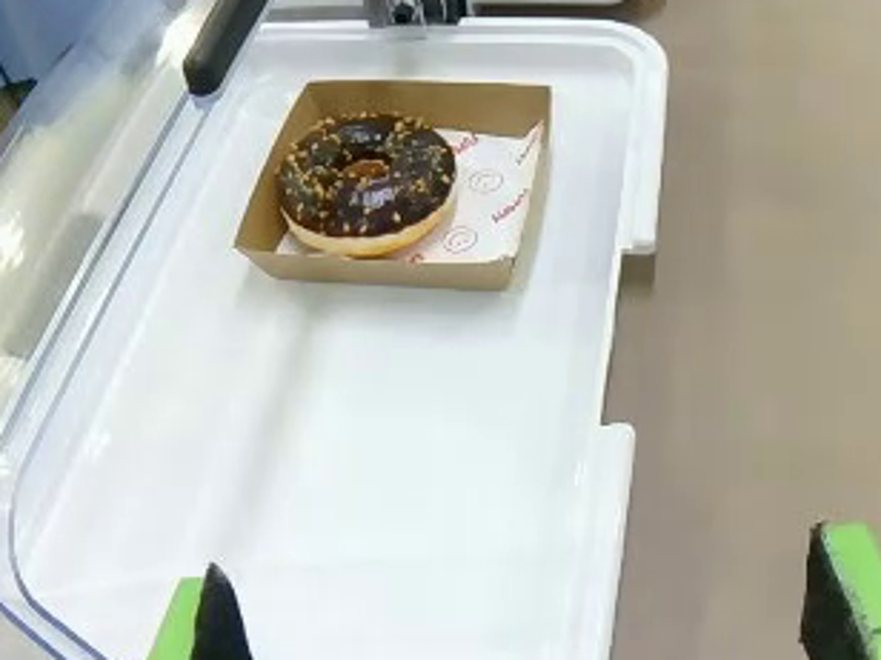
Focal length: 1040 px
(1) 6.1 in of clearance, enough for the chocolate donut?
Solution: yes
